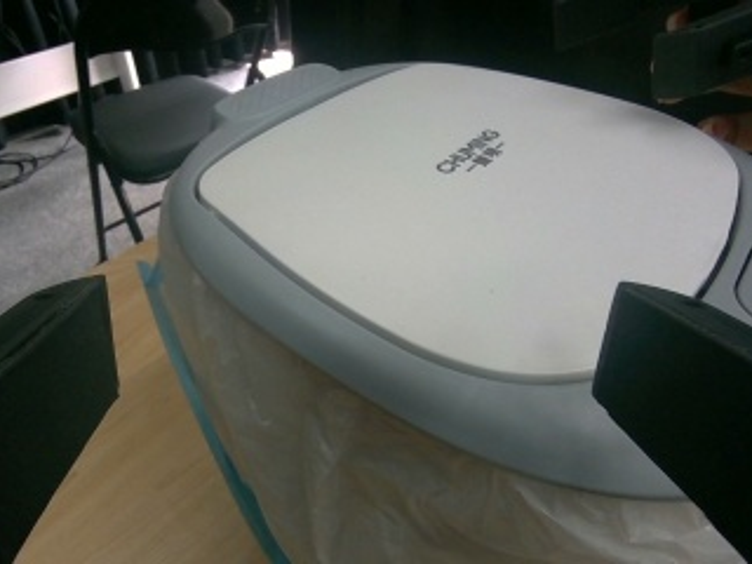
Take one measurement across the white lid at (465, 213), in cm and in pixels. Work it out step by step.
Real size ≈ 14.8 cm
Opposite edges: (238, 149), (702, 281)
Size in the image = sqrt((702 - 238)^2 + (281 - 149)^2) = 482 px
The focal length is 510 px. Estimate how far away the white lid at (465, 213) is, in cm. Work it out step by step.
Distance = focal length * real size / size in the image = 510 * 14.8 / 482 = 15.7 cm
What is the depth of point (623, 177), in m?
0.166
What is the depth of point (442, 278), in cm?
13.5
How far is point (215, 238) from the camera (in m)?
0.155
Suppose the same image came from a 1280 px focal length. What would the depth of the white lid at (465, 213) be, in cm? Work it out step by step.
Distance = focal length * real size / size in the image = 1280 * 14.8 / 482 = 39.3 cm
